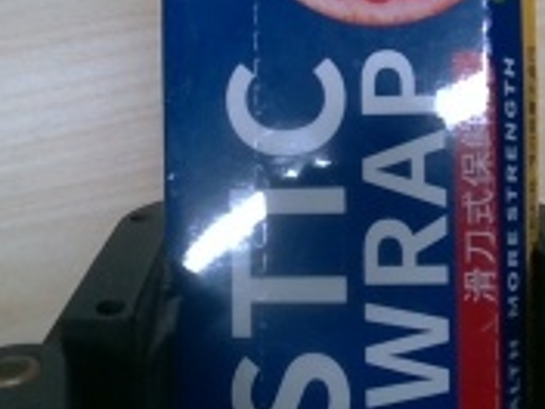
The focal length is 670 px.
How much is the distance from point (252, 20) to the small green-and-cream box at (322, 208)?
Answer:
no small green-and-cream box visible
Where in the image can you see a plastic wrap box?
Answer:
(348, 224)
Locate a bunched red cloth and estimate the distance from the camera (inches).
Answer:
bunched red cloth not found
